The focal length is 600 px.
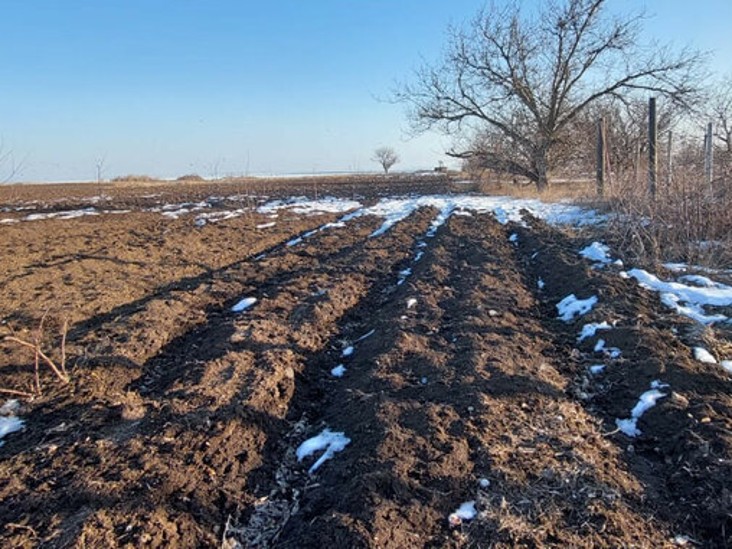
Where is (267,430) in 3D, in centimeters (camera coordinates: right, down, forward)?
(-54, 86, 336)

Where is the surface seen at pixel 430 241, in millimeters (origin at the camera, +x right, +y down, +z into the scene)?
(1166, -592, 10602)

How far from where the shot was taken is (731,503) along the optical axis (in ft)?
7.60

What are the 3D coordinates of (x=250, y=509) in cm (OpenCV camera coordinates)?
(-50, 102, 264)

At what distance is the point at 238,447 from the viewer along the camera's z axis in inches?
123

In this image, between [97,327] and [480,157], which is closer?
[97,327]

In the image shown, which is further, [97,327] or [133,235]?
[133,235]

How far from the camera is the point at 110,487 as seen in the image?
272 centimetres

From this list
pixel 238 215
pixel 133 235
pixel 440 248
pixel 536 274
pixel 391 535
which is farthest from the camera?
pixel 238 215

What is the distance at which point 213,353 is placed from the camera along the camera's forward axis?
14.7 feet

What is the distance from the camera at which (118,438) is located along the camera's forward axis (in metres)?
3.23

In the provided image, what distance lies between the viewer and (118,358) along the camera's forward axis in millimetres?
4603

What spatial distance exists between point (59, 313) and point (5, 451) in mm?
2940

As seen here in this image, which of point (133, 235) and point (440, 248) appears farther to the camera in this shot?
point (133, 235)

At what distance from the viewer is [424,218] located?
14.6 meters

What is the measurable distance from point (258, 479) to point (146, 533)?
1.92 ft

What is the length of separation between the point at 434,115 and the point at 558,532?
81.8ft

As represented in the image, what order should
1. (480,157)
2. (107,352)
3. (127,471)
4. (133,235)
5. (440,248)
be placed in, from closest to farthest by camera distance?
1. (127,471)
2. (107,352)
3. (440,248)
4. (133,235)
5. (480,157)

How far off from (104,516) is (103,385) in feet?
5.98

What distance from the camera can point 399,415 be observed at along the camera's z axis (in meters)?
3.24

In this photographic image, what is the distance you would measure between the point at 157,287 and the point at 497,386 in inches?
192

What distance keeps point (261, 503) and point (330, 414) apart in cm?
94

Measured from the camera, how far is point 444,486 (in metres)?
2.56
